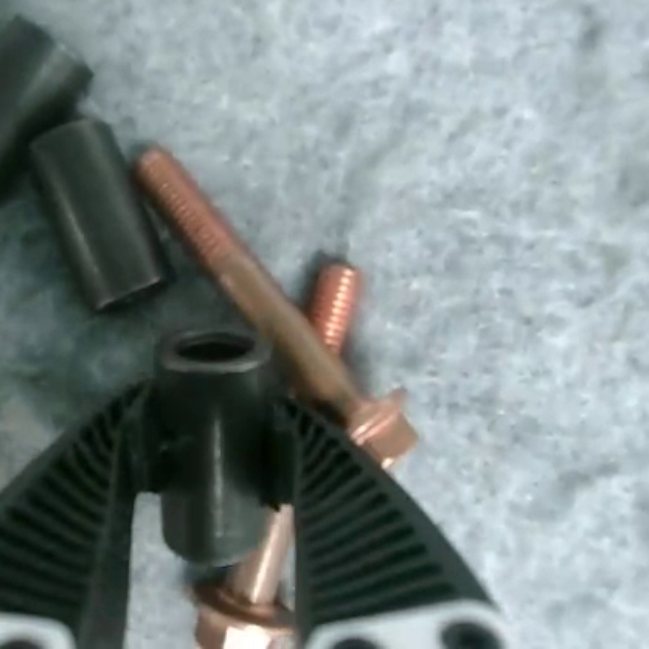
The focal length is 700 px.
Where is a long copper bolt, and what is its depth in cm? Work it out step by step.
Pixel: (379, 427)
Edges: (135, 169), (406, 449)
Apparent size = sqrt((406 - 135)**2 + (449 - 169)**2) = 390 px
True size ~ 7.3 cm
Distance = focal length * true size / apparent size = 700 * 7.3 / 390 = 13.1 cm
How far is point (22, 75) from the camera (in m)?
0.131
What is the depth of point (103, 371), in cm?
13.9
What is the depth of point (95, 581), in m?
0.084
